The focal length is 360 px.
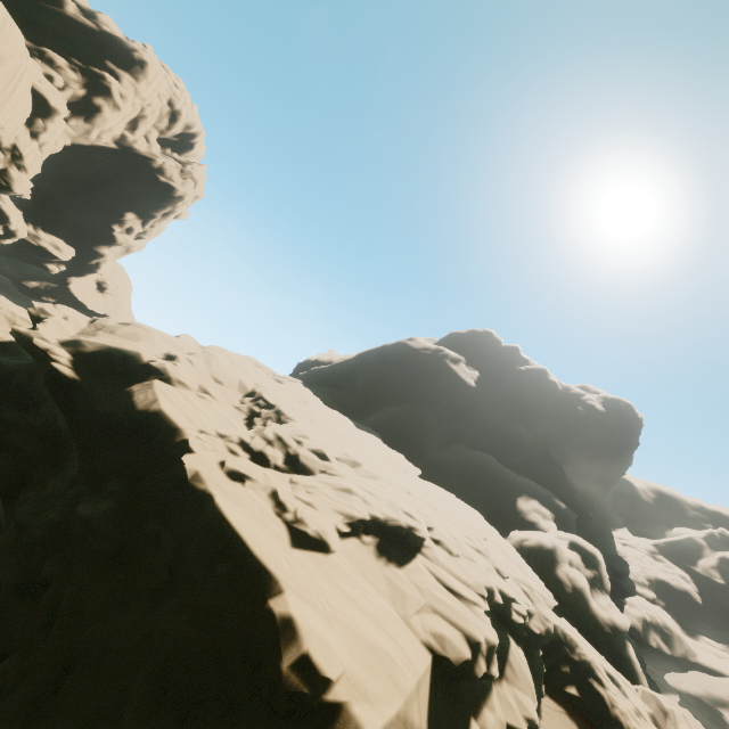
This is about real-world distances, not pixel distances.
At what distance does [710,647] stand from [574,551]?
37.3 metres

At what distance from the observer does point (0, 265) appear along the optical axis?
2143 inches

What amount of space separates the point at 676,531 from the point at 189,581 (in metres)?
97.2

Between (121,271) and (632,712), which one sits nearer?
(632,712)

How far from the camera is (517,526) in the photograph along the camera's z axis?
33.5 meters

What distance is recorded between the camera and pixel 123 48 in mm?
42781

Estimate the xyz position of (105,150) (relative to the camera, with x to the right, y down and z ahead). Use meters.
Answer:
(-33.88, -27.92, 47.66)

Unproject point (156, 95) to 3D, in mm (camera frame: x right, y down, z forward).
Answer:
(-27589, -35752, 48375)

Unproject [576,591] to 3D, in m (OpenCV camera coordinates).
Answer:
(14.09, 15.07, 24.17)

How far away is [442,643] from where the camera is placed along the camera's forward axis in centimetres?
1030

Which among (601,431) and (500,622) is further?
(601,431)

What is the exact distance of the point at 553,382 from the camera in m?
58.8

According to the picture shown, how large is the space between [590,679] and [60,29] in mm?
69667

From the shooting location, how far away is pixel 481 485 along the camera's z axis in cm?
3912

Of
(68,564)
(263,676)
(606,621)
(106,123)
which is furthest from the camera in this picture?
(106,123)

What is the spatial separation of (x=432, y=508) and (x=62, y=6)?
6116cm

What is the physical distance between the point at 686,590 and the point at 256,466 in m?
68.8

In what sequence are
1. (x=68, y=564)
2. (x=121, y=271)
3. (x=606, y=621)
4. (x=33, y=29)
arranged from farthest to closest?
(x=121, y=271) > (x=33, y=29) > (x=606, y=621) > (x=68, y=564)

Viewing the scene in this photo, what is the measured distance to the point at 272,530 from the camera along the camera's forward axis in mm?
10789

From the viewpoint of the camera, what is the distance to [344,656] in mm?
8031

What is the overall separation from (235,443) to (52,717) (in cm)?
802

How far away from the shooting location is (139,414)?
1314 cm
